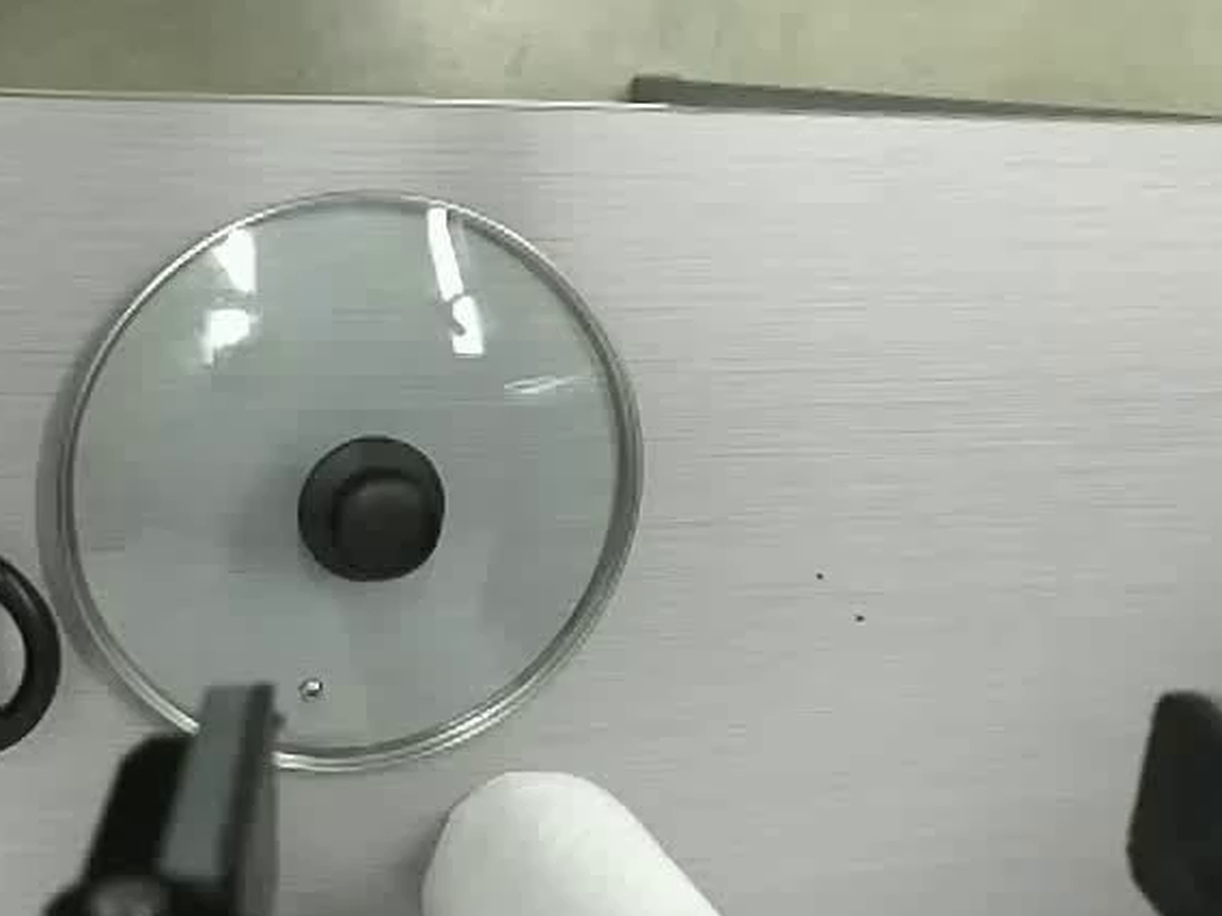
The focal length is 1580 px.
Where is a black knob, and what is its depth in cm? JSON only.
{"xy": [380, 520], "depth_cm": 61.4}
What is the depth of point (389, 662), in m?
0.691
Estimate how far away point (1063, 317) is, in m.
0.718
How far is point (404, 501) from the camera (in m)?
0.613
